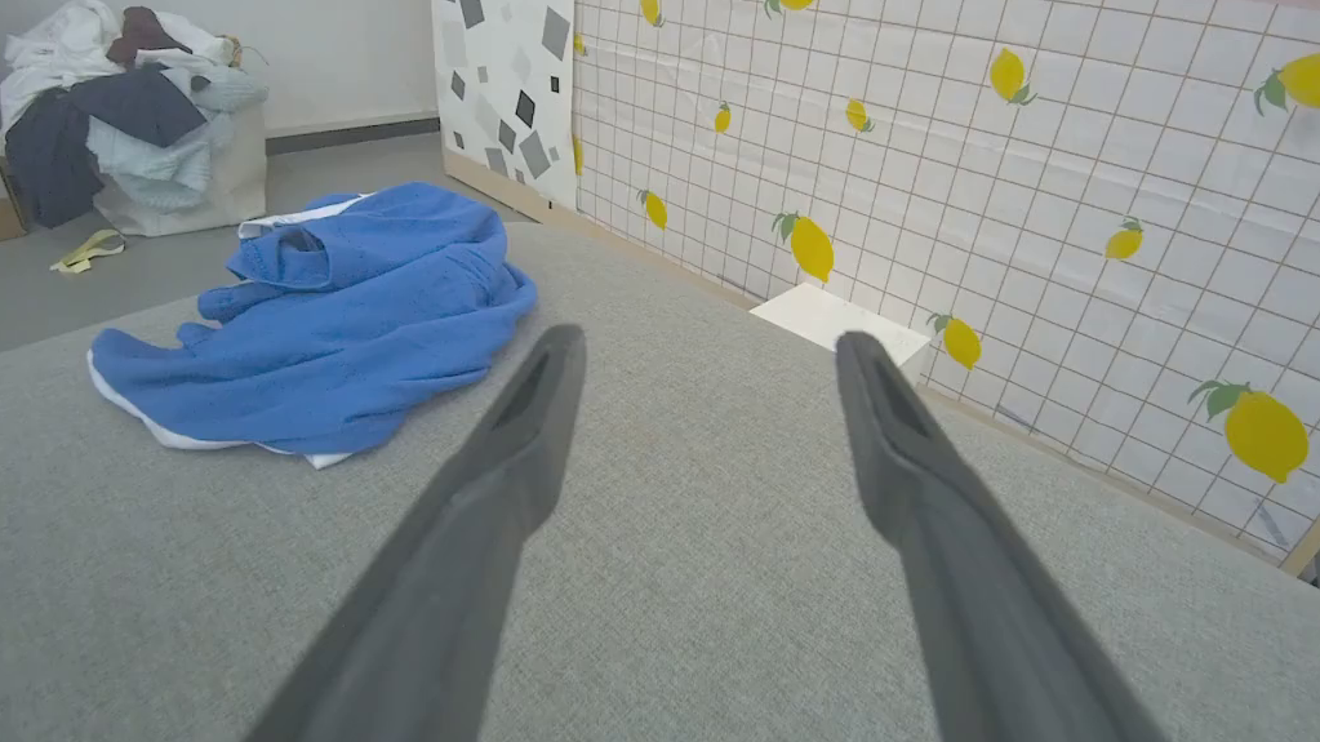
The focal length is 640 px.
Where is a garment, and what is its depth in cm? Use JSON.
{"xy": [325, 323], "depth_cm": 32.7}
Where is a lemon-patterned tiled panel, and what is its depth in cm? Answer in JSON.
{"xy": [1023, 147], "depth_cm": 75.3}
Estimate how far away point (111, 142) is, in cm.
114.5
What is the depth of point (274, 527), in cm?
26.7
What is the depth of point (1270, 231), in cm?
61.8
